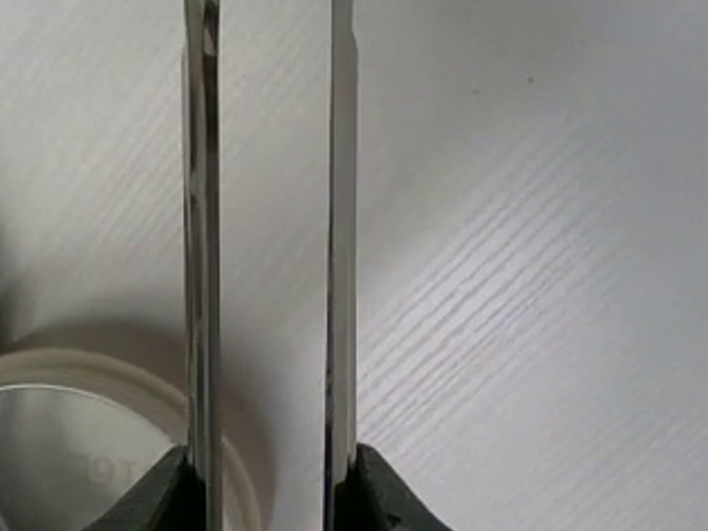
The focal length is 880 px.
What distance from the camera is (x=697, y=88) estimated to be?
0.843ft

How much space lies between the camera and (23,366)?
0.250 m

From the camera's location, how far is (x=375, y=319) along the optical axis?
11.11 inches

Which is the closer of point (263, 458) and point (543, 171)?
point (543, 171)

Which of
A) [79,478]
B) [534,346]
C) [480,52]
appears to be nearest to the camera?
[480,52]

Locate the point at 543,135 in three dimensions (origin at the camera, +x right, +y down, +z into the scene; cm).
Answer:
(5.5, -3.7, 26.4)

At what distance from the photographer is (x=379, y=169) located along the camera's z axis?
0.270 m

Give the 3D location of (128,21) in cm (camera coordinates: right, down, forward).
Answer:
(-6.8, -7.3, 26.5)

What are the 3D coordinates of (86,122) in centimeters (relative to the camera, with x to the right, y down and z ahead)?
(-8.4, -4.5, 27.4)

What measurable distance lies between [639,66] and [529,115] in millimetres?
32

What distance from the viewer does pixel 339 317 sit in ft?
0.920

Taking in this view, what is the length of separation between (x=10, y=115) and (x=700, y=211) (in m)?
0.212

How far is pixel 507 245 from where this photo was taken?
272mm

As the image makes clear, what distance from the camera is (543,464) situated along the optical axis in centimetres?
29.0

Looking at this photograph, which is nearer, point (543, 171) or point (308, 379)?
point (543, 171)

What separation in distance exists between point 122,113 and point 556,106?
13.0cm

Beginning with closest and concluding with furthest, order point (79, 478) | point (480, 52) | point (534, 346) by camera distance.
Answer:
1. point (480, 52)
2. point (534, 346)
3. point (79, 478)

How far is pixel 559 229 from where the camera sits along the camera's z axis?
27.0cm

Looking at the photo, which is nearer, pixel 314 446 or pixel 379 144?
pixel 379 144

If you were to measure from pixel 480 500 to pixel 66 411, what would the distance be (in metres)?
0.147

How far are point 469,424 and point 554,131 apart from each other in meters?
0.096

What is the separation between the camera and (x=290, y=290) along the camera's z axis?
282mm
